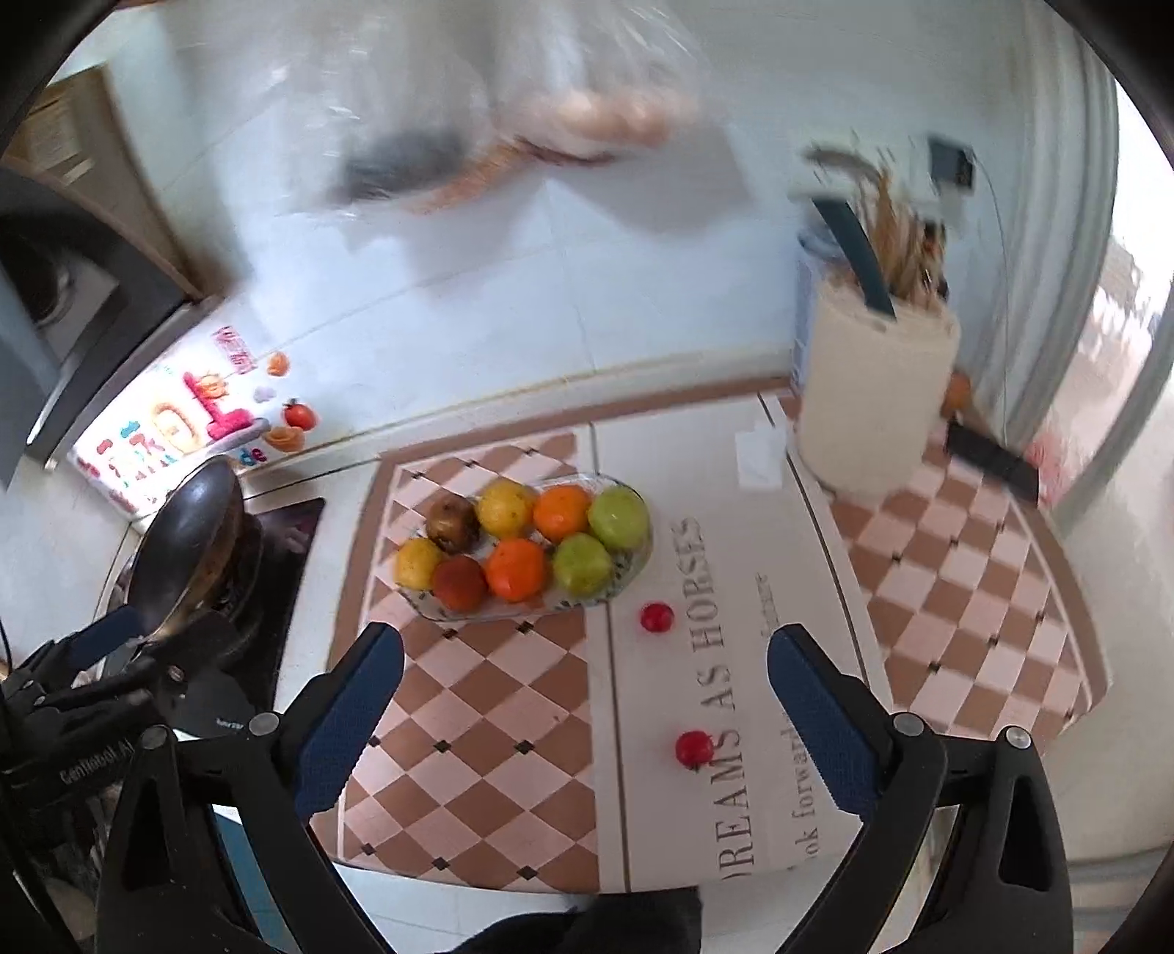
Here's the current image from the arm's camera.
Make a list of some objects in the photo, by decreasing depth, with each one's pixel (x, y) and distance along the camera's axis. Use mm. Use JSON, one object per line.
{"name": "red cherry tomato", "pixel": [296, 414], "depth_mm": 588}
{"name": "yellow fruit", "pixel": [505, 508], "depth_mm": 454}
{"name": "brown kiwi fruit", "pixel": [453, 524], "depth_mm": 453}
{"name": "orange fruit", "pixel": [560, 512], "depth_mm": 446}
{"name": "black gas stove", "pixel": [222, 698], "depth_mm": 435}
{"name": "yellow fruit", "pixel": [417, 560], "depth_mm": 434}
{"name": "orange fruit", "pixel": [516, 569], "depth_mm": 417}
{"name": "green apple", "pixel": [618, 517], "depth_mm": 413}
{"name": "green apple", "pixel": [582, 565], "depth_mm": 404}
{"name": "red cherry tomato", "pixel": [658, 617], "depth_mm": 390}
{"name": "beige utensil holder", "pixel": [874, 389], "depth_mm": 336}
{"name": "red cherry tomato", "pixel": [694, 750], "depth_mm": 311}

